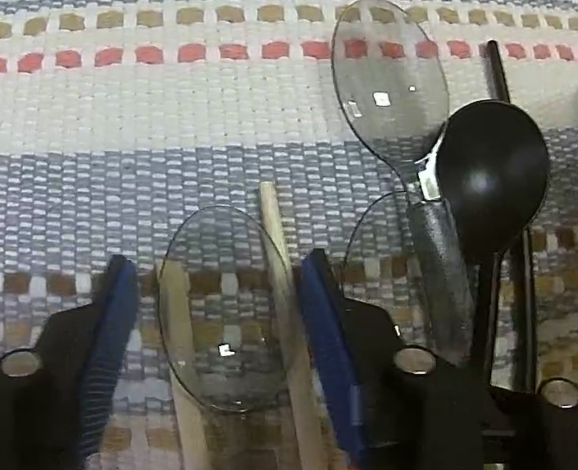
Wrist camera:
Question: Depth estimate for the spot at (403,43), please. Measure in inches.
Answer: 6.2 in

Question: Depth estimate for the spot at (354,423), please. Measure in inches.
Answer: 3.1 in

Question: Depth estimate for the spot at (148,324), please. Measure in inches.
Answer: 5.1 in

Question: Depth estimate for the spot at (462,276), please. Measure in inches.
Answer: 5.6 in

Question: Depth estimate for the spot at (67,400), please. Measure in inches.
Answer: 3.0 in

